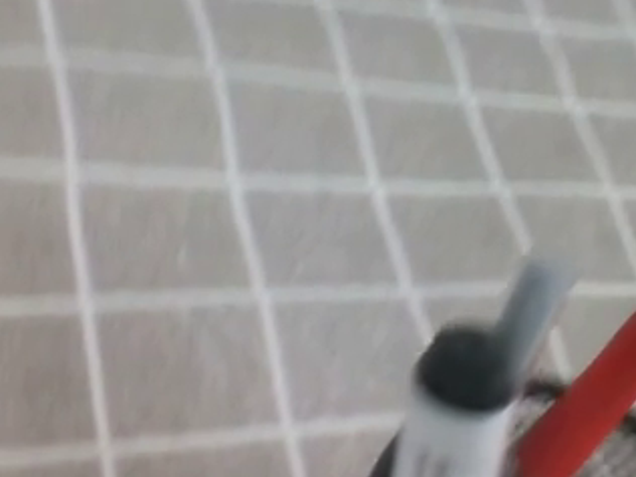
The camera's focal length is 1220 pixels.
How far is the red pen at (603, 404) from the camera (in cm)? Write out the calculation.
True size ~ 1.1 cm
Edge pixels: (575, 380), (621, 419)
Size in pixels = sqrt((621 - 575)**2 + (419 - 380)**2) = 60 px
Distance from the camera = focal length * true size / size in pixels = 1220 * 1.1 / 60 = 22.4 cm
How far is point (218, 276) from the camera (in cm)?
34.2
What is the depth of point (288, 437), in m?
0.323
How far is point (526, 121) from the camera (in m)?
0.437
